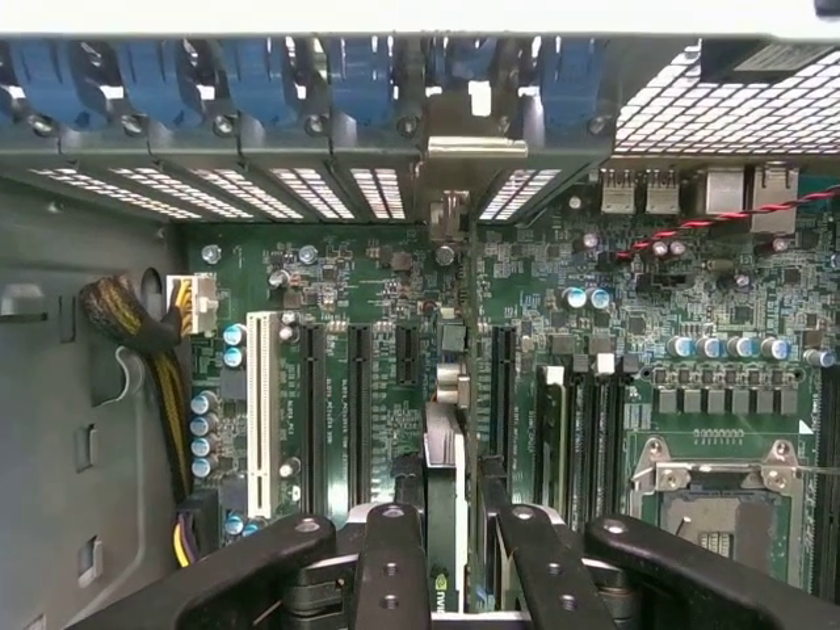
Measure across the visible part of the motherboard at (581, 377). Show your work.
Physical span ≈ 27.0 cm
Opposite edges: (193, 348), (822, 396)
Span in pixels = √((822 - 193)² + (396 - 348)²) = 631 px
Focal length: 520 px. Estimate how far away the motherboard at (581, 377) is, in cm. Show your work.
Depth = focal length × physical span / span in pixels = 520 × 27.0 / 631 = 22.3 cm
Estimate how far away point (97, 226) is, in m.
0.17
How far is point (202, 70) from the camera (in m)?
0.10
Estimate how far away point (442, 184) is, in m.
0.14
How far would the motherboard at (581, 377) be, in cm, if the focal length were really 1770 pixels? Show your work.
Depth = focal length × physical span / span in pixels = 1770 × 27.0 / 631 = 75.7 cm
